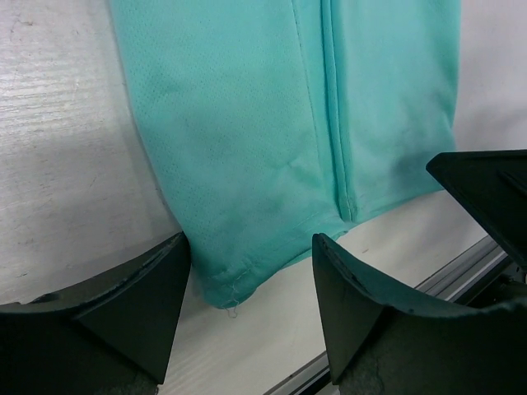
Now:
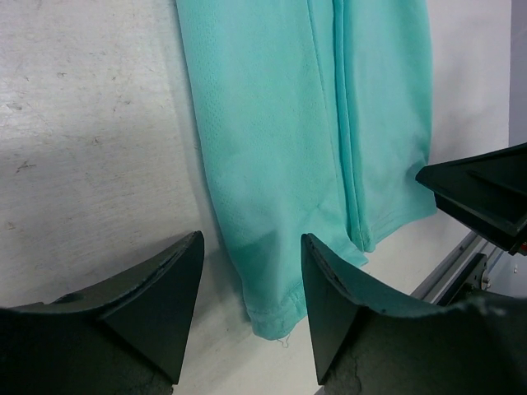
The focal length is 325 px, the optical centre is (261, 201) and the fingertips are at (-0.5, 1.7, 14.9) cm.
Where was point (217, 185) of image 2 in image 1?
[151, 130]
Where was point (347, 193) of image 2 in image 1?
[334, 152]
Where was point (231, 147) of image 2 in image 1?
[166, 83]
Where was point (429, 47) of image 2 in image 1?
out of view
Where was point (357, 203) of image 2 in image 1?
[344, 164]
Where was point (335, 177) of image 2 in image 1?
[313, 129]
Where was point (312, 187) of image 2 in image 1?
[281, 139]
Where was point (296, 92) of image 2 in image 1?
[262, 25]
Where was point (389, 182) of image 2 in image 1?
[393, 143]
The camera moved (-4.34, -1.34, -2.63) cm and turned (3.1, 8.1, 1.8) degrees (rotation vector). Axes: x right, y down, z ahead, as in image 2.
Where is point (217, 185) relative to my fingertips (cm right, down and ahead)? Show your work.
In image 1: (151, 130)
Lens distortion: small
Without the rotation = (151, 130) rotated by (-3.1, -8.1, -1.8) degrees = (96, 149)
Disparity in x = 96 − 217 = -121 px
Pixels from centre = 96 − 261 = -165 px
Depth = (focal length × move right − pixels from centre × move ahead) ÷ disparity = (325 × (-4.34) − (-165) × (-2.63)) ÷ (-121) = (-1410.5 − 433.95) ÷ (-121) = -1844.45 ÷ (-121) = 15.2 cm
Right of the camera = (x − centre x) × depth ÷ focal length = (217 − 261) × 15.2 ÷ 325 = -2.1 cm
Down from the camera = (y − centre y) × depth ÷ focal length = (185 − 201) × 15.2 ÷ 325 = -0.7 cm
From the fingertips = (right, down, depth) − fingertips = (-2.1, -0.7, 15.2) − (-0.5, 1.7, 14.9) = (-1.6, -2.4, 0.3) cm
Between the fingers? no
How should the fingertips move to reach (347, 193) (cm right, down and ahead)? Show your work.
In image 1: (334, 152)
Lens distortion: small
Without the rotation = (334, 152) rotated by (-3.1, -8.1, -1.8) degrees = (285, 169)
Disparity in x = 285 − 347 = -62 px
Pixels from centre = 285 − 261 = 24 px
Depth = (focal length × move right − pixels from centre × move ahead) ÷ disparity = (325 × (-4.34) − 24 × (-2.63)) ÷ (-62) = (-1410.5 − (-63.12)) ÷ (-62) = -1347.38 ÷ (-62) = 21.7 cm
Right of the camera = (x − centre x) × depth ÷ focal length = (347 − 261) × 21.7 ÷ 325 = 5.7 cm
Down from the camera = (y − centre y) × depth ÷ focal length = (193 − 201) × 21.7 ÷ 325 = -0.5 cm
From the fingertips = (right, down, depth) − fingertips = (5.7, -0.5, 21.7) − (-0.5, 1.7, 14.9) = (6.2, -2.2, 6.8) cm
Between the fingers? no
